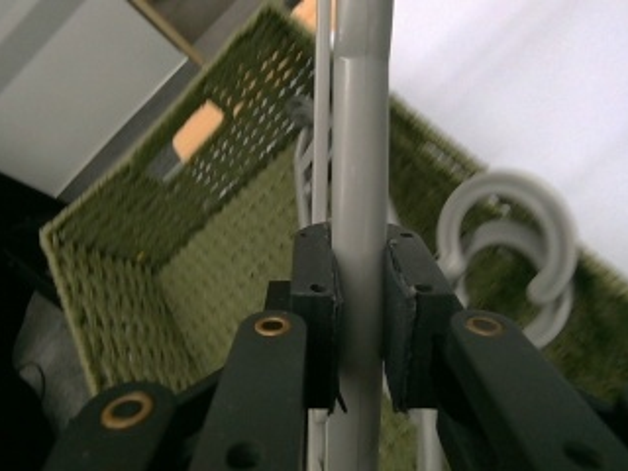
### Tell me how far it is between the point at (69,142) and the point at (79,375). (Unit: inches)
Approx. 28.6 inches

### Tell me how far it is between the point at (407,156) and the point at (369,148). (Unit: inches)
Approx. 9.6 inches

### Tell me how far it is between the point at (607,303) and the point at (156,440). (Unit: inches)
Approx. 7.7 inches

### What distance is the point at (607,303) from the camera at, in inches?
Approx. 7.2 inches

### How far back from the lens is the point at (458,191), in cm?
Approx. 20.2 centimetres

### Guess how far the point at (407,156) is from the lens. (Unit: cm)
Approx. 32.3 centimetres

